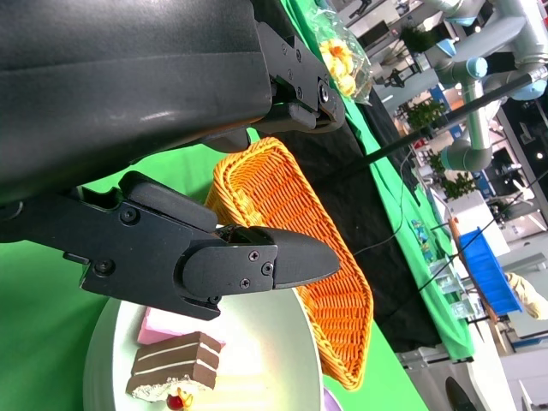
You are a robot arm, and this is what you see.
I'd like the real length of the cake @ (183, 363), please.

~0.062 meters

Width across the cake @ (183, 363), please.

~0.035 meters

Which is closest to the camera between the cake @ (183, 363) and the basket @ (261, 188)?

the cake

